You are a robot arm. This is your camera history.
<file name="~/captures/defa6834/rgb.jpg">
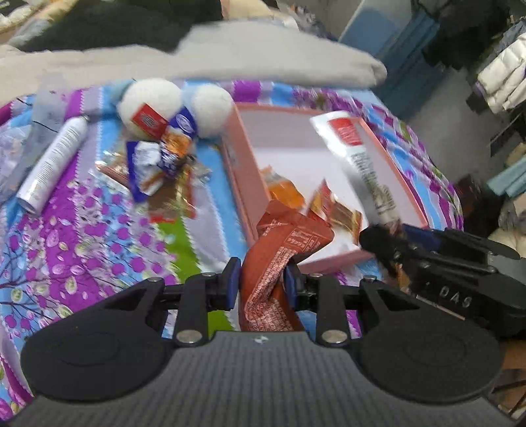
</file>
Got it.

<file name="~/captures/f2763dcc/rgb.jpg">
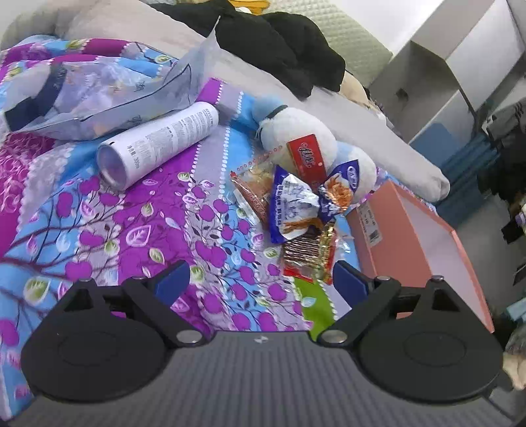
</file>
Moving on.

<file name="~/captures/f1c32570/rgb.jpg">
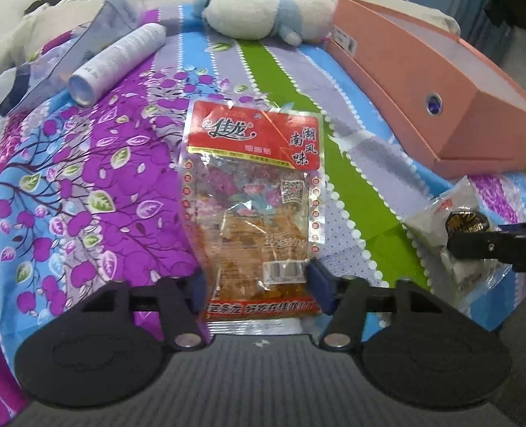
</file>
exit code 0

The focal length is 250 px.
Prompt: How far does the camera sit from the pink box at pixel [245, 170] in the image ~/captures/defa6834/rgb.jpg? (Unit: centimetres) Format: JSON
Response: {"value_cm": 39.6}

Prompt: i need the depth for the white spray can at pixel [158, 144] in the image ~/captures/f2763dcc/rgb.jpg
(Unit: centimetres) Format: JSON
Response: {"value_cm": 25.9}

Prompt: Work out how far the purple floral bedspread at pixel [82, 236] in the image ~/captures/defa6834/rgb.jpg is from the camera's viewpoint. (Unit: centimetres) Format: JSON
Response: {"value_cm": 31.1}

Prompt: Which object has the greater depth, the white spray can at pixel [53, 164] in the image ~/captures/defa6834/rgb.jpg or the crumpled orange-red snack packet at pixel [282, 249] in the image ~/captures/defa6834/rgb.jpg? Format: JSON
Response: {"value": "white spray can"}

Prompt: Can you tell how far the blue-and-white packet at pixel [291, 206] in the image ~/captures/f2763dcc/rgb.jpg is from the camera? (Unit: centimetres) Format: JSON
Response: {"value_cm": 33.1}

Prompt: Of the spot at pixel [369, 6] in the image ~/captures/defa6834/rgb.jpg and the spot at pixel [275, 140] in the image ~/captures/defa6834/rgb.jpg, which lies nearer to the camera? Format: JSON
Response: {"value": "spot at pixel [275, 140] in the image ~/captures/defa6834/rgb.jpg"}

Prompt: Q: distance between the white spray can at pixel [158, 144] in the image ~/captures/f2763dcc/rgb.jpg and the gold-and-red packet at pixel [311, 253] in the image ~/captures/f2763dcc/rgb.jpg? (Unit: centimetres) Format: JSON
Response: {"value_cm": 24.5}

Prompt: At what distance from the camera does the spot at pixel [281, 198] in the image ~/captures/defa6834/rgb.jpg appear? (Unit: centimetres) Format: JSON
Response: {"value_cm": 44.0}

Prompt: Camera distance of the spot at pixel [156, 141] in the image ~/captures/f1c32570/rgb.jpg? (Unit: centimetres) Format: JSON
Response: {"value_cm": 21.6}

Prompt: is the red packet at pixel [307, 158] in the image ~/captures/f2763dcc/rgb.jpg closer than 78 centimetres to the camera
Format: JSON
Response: {"value": true}

